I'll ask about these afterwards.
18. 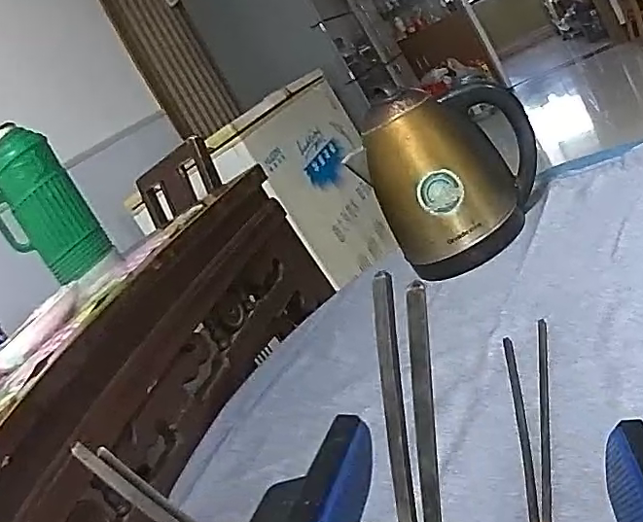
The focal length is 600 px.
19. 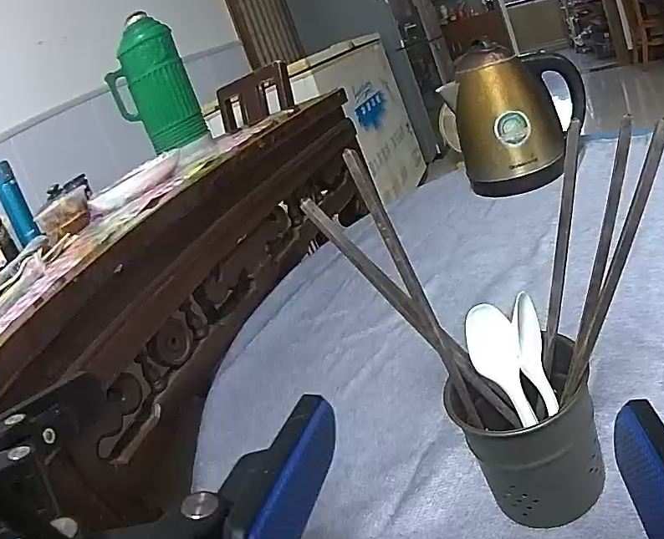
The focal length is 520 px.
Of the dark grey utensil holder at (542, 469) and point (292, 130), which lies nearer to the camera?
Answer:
The nearer one is the dark grey utensil holder at (542, 469).
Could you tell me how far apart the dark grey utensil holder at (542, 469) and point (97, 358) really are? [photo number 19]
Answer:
Straight line: 0.46 meters.
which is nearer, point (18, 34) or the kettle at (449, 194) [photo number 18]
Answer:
The kettle at (449, 194) is in front.
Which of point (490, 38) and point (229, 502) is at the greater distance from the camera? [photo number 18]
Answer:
I think point (490, 38).
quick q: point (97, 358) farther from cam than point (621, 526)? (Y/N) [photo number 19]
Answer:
Y
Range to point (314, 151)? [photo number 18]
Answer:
Estimated at 2.34 meters.
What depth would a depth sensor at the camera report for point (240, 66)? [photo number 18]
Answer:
Point (240, 66) sits about 3.12 meters away.
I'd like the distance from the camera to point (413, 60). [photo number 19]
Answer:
About 3.02 meters from the camera.
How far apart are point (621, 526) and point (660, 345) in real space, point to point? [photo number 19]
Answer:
approx 0.17 meters
